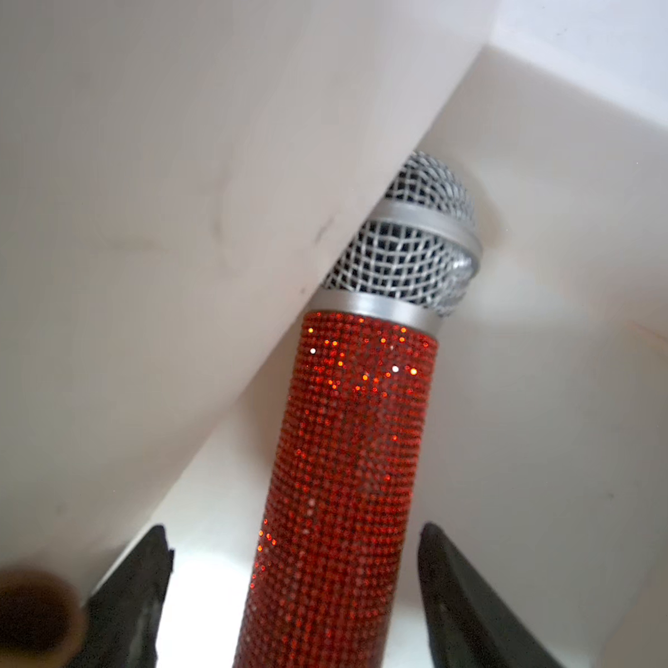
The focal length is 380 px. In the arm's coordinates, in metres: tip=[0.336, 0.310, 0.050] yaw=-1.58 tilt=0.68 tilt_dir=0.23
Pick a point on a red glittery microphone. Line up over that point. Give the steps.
Red glittery microphone: at (352, 463)
Going straight down, the gripper lands at: (291, 545)
Gap right in the picture ≈ 0.016 m
Gap up in the picture ≈ 0.020 m
Picture right, in the arm's axes = (cos(yaw), sin(yaw)) = (cos(-1.58), sin(-1.58)) = (-0.009, -1.000)
Picture up, in the arm's axes = (-sin(yaw), cos(yaw)) = (1.000, -0.009)
Move = gap right × picture right + gap up × picture up = 0.016 × (-0.009, -1.000) + 0.020 × (1.000, -0.009) = (0.020, -0.016) m
Goal = tip + move = (0.336, 0.310) + (0.020, -0.016) = (0.356, 0.294) m
Length of the move = √(0.020² + (-0.016)²) = 0.026 m
Lined up before the move (within 0.02 m)? 0.026 ≥ 0.02, so no
